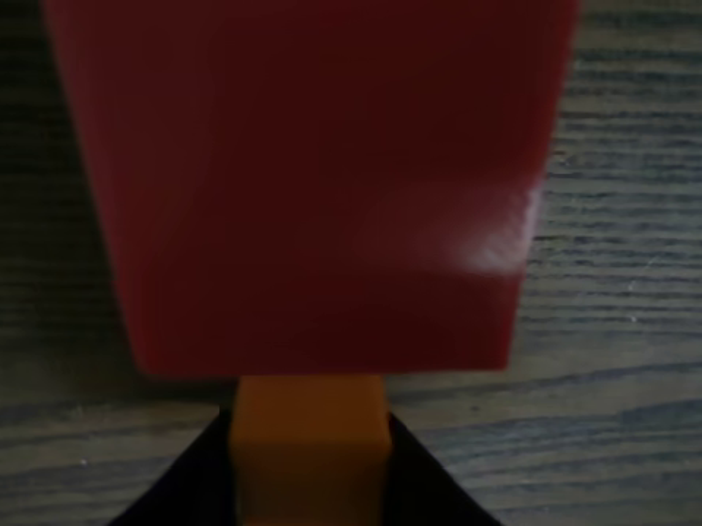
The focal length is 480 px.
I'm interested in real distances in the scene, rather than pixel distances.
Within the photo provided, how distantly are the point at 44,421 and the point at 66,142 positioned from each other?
6.9 centimetres

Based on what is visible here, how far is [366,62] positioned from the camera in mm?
48

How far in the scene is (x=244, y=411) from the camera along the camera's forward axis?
0.254 ft

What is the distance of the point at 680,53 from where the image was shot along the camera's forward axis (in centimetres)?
7.7

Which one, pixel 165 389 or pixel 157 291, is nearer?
pixel 157 291

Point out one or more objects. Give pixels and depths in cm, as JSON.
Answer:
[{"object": "red cube", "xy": [313, 184], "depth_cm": 5.4}, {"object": "orange cube", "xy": [312, 447], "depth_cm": 7.2}]

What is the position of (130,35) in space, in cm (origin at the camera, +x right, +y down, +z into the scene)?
(-2.2, -2.3, 4.5)

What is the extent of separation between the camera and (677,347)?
0.104 m

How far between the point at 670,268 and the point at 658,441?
0.159 ft

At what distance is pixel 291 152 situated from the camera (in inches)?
2.04

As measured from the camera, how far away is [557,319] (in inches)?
3.90

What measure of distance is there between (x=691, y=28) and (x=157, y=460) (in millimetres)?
134

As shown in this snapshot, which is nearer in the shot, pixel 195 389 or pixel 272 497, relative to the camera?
pixel 272 497

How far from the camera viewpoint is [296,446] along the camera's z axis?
7.2 centimetres

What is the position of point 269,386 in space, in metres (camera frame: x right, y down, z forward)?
(-0.014, 0.021, 0.081)

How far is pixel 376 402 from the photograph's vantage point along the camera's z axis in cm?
8.1

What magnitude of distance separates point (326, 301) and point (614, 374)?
3.06 inches

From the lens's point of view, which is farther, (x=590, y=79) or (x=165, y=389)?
(x=165, y=389)
